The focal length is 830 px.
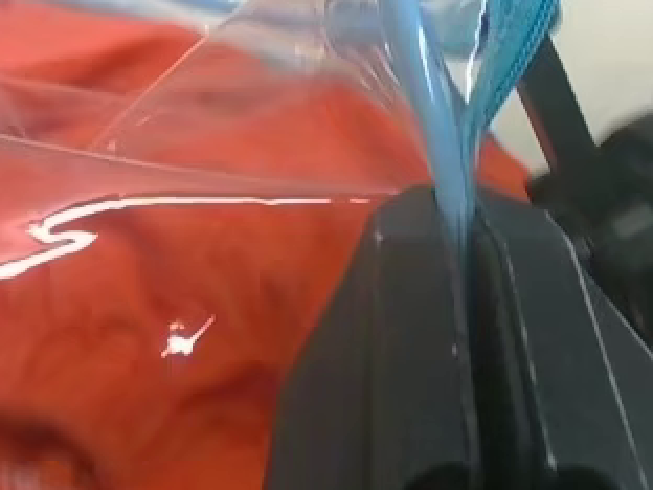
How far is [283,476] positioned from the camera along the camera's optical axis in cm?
6.3

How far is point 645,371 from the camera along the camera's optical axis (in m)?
0.065

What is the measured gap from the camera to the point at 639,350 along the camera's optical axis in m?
0.067

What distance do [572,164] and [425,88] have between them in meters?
0.060

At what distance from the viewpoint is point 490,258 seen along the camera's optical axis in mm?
75

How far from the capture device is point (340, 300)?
0.076 metres

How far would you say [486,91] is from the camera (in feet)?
0.332

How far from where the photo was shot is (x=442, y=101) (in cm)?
9.8

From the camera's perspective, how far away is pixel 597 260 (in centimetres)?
13.2

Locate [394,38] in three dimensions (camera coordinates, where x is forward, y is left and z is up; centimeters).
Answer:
(10.8, -0.9, 2.8)

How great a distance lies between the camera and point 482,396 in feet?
0.234

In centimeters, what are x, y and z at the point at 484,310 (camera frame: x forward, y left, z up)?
(7.4, -1.4, -0.6)

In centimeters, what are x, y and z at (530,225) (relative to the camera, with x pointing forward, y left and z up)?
(7.9, -2.0, 0.2)
